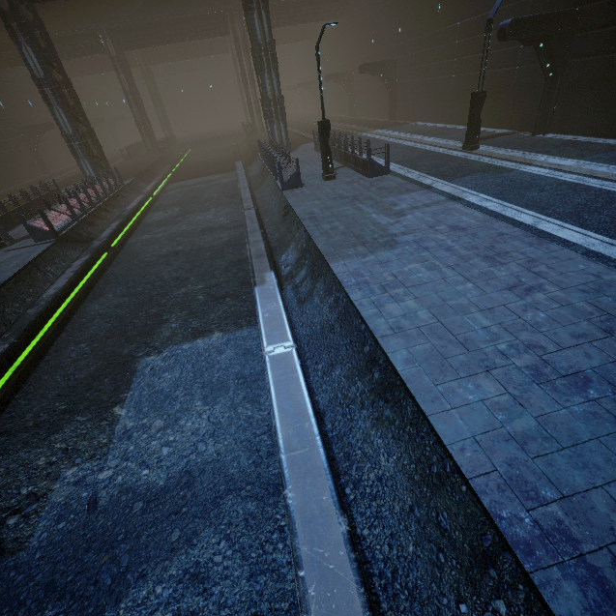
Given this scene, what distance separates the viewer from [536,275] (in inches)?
246

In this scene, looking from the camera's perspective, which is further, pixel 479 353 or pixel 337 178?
pixel 337 178

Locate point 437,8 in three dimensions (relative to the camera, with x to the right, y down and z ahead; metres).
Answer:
(9.29, -21.46, 22.20)

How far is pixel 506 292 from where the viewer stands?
5.93 m

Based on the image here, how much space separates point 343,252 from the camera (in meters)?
8.33

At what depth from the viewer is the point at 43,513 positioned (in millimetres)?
4831

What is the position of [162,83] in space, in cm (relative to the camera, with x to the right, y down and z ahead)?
(-3028, -4690, 6473)

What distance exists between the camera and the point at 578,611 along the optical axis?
97.1 inches

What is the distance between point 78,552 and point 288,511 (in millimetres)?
3182

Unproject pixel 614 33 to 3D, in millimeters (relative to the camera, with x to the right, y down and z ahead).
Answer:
(12638, -11316, 12780)

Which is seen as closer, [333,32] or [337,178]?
[337,178]

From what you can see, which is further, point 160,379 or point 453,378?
point 160,379

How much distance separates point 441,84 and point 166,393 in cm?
2854

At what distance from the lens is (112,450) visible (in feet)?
18.3

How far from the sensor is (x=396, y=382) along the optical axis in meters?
4.78

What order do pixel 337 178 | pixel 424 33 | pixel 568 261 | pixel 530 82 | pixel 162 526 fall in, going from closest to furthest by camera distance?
1. pixel 162 526
2. pixel 568 261
3. pixel 337 178
4. pixel 530 82
5. pixel 424 33

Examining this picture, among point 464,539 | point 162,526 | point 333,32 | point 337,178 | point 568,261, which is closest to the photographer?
point 464,539

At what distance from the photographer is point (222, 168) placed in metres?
28.8

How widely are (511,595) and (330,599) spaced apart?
1652 mm

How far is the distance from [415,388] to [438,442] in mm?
784

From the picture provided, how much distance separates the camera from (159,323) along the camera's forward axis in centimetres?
880

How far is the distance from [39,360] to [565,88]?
24359mm

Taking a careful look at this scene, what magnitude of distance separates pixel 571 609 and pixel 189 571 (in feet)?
13.2
